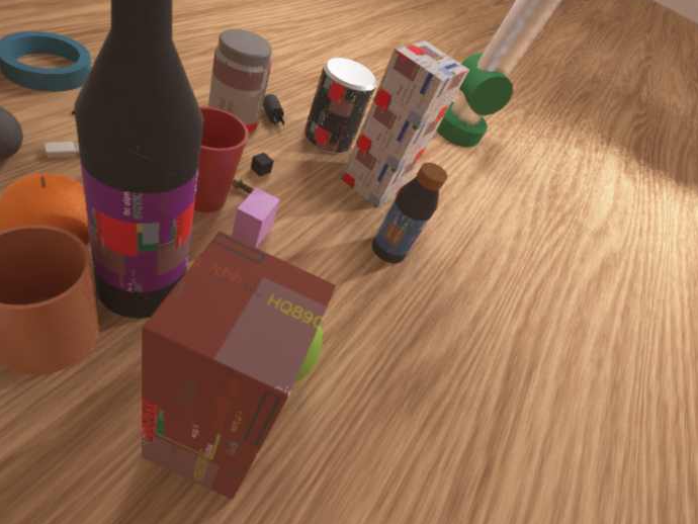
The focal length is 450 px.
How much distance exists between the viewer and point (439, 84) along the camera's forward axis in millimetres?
469

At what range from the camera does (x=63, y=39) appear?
1.883 feet

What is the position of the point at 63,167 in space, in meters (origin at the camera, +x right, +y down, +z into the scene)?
(-0.304, -0.101, 0.473)

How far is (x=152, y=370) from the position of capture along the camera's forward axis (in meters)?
0.227

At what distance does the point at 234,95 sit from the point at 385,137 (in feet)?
0.645

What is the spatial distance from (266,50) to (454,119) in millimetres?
359

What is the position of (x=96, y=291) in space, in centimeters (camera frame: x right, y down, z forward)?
(-22.3, 2.6, 39.6)

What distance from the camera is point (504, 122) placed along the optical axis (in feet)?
2.971

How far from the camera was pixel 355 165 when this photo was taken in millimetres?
587

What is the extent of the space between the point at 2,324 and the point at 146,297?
0.103 metres

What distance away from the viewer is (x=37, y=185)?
0.363 metres

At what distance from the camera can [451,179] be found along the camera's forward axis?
0.706 m

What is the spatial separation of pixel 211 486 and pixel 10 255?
0.723ft

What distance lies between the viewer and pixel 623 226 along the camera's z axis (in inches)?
31.01

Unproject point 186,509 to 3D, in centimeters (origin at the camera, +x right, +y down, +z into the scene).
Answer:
(-11.3, 17.2, 31.9)

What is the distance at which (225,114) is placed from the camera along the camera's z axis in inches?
18.39

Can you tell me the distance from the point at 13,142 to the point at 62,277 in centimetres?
17.8
